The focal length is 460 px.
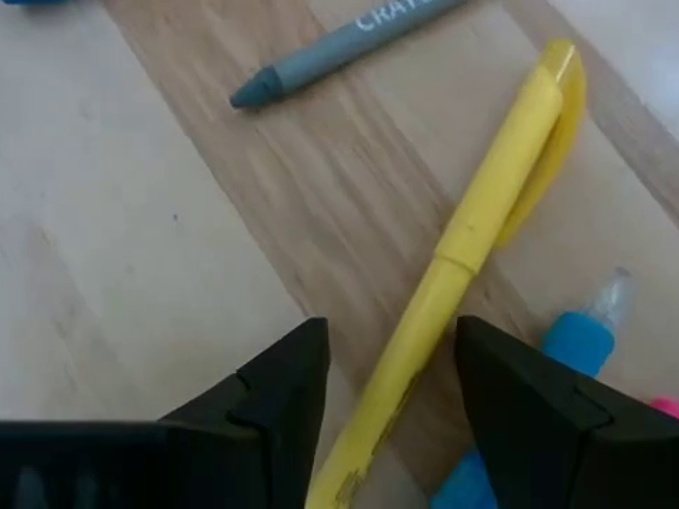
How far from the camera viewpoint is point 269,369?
0.08 meters

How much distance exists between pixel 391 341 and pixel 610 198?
65 millimetres

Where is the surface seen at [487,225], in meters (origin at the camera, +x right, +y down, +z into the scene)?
(0.033, -0.006, 0.102)

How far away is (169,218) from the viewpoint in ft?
0.37

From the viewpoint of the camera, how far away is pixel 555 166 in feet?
0.37

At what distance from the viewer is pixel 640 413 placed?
0.198 ft

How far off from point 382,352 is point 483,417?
2.7 centimetres

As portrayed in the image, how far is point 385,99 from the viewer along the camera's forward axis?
4.57 inches

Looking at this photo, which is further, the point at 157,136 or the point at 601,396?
the point at 157,136

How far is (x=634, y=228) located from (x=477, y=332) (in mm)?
52

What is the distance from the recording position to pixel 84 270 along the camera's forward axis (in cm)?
11.2

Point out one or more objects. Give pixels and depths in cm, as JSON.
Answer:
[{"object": "grey crayon", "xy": [337, 55], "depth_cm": 11.6}, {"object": "blue marker", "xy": [576, 344], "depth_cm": 9.5}, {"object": "yellow pen", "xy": [463, 255], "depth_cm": 10.1}]

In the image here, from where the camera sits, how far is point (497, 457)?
82mm

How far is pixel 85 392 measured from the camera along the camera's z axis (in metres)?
0.11

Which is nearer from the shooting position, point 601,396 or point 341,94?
point 601,396

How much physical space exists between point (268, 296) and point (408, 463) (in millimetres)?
50

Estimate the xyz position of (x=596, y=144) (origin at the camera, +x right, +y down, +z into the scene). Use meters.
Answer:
(0.065, -0.028, 0.113)
